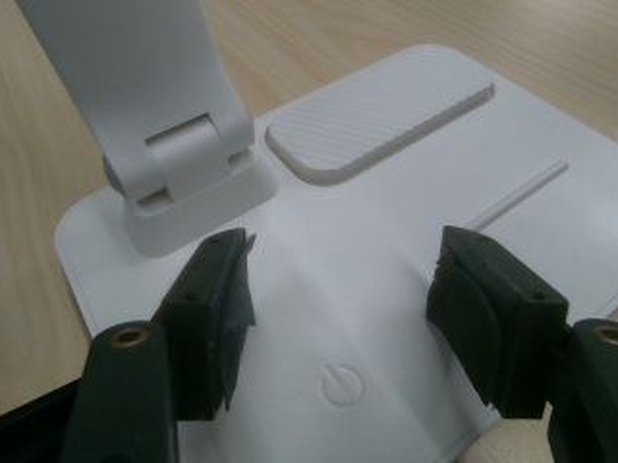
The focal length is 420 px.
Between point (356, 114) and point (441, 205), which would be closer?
point (441, 205)

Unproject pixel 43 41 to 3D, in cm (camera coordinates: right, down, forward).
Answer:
(-5.7, -4.1, 8.8)

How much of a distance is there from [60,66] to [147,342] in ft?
0.220

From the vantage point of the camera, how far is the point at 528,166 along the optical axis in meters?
0.135

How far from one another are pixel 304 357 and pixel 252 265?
0.030m

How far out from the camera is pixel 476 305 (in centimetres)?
7.6

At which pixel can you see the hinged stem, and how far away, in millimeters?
(176,145), 107 millimeters

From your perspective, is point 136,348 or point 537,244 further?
point 537,244

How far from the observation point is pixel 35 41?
0.243m

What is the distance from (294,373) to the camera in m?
0.098

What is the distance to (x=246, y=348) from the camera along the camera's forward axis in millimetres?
102

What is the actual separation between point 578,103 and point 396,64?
3.25 inches

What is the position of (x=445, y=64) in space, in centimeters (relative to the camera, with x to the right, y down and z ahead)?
(5.4, -6.6, 16.5)

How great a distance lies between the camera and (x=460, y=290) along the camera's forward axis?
8.1 centimetres

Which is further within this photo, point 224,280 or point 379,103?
point 379,103

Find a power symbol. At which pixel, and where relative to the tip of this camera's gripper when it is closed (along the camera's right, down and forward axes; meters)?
(340, 386), offset (0.000, 0.027, -0.016)

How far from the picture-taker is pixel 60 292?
13.4 centimetres

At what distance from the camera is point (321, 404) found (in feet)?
0.308

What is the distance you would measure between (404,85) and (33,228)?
0.148m
